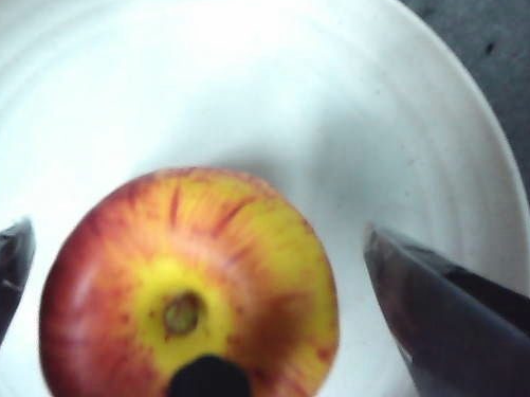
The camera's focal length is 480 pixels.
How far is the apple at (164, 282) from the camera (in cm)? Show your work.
Physical span ~ 6.1 cm
Endpoints: (46, 282), (333, 282)
Span in pixels = 333 - 46 = 287 px
Distance from the camera = focal length * physical span / span in pixels = 480 * 6.1 / 287 = 10.2 cm
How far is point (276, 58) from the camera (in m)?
0.166
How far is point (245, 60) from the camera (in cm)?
16.9
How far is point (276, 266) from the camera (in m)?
0.094
